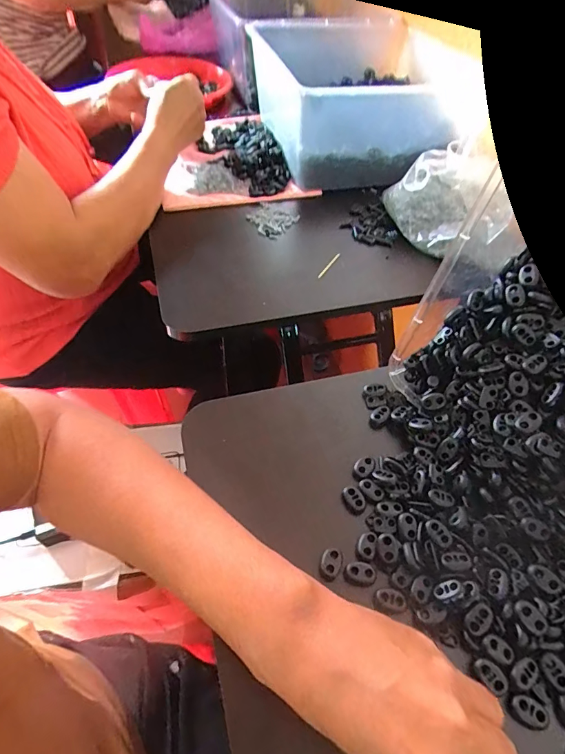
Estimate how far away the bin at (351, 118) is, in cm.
67.7
